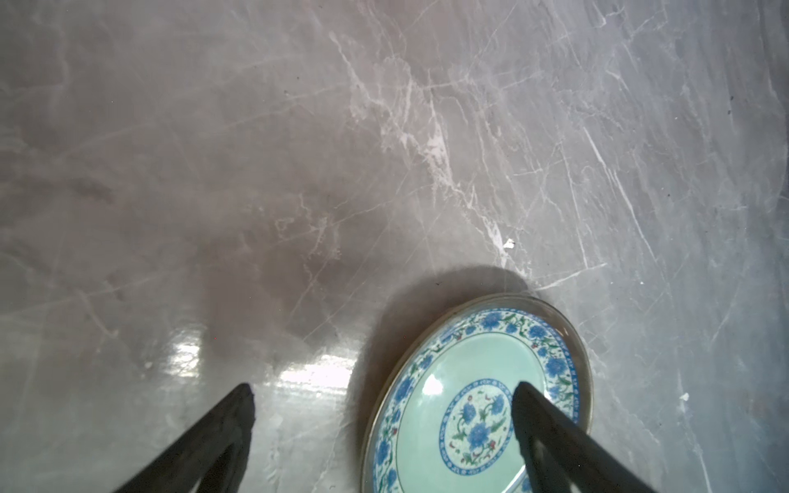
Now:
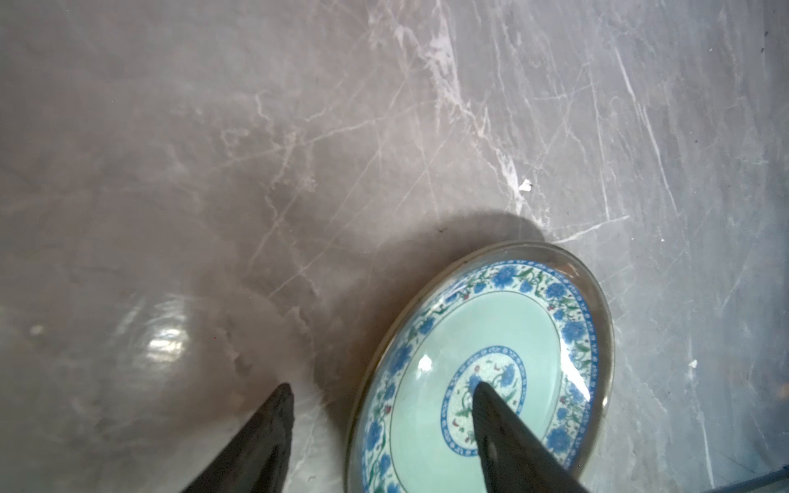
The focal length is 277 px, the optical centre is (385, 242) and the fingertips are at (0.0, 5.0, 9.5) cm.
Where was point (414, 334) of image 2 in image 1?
[415, 369]
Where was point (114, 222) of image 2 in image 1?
[201, 288]
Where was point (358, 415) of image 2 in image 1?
[370, 434]
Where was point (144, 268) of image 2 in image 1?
[219, 320]
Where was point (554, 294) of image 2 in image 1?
[537, 334]
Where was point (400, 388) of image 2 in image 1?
[404, 413]
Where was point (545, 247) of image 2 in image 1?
[523, 298]
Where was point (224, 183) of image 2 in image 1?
[275, 257]
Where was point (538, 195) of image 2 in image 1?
[520, 251]
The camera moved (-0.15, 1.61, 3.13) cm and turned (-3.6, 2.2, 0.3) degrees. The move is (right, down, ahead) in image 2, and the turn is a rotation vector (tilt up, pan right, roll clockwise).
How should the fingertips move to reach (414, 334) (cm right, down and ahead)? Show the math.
Same point in image 1: (415, 369)
Lens distortion: small, but non-square pixels can throw off triangulation
Depth by eye ≈ 11.3 cm
Right of the camera ≈ 1.2 cm
Down from the camera ≈ 3.5 cm
From the fingertips = (right, down, depth) - fingertips = (1.2, 3.5, 11.3) - (0.0, 5.0, 9.5) = (1.2, -1.5, 1.8) cm
Is that point where the fingertips would close? no
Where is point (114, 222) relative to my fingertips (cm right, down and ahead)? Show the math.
Same point in image 1: (201, 288)
Lens distortion: small
Corrected for the turn = (201, 288) rotated by (3.6, -2.2, -0.3) degrees = (187, 272)
Shift in x = 187 - 114 = 73 px
Pixels from centre = 187 - 385 = -198 px
Depth = (focal length * move right - pixels from centre * move ahead) / shift = (277 * (-0.15) - (-198) * 3.13) / 73 = (-41.55 - (-619.74)) / 73 = 578.19 / 73 = 7.9 cm
Right of the camera = (x - centre x) * depth / focal length = (114 - 385) * 7.9 / 277 = -7.7 cm
Down from the camera = (y - centre y) * depth / focal length = (222 - 242) * 7.9 / 277 = -0.6 cm
From the fingertips = (right, down, depth) - fingertips = (-7.7, -0.6, 7.9) - (0.0, 5.0, 9.5) = (-7.7, -5.6, -1.6) cm
Is that point where the fingertips would close? no
